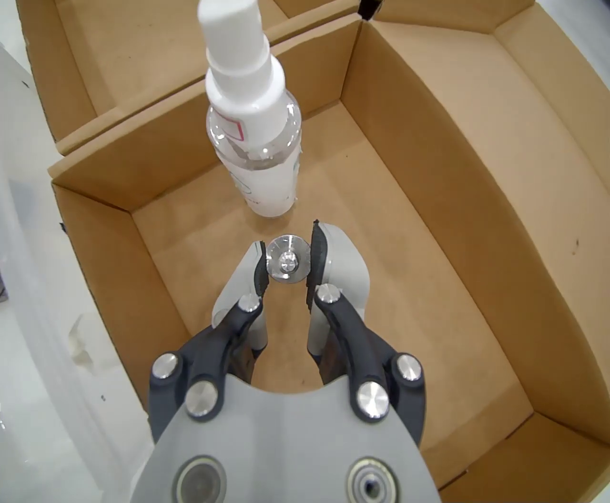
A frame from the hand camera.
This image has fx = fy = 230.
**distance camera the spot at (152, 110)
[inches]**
approx. 5 in

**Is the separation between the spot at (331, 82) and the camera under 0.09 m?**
no

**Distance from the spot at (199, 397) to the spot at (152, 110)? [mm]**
approx. 145 mm

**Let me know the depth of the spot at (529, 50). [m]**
approx. 0.20 m

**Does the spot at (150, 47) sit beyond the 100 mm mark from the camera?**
yes

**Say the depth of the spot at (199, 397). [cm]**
approx. 5 cm

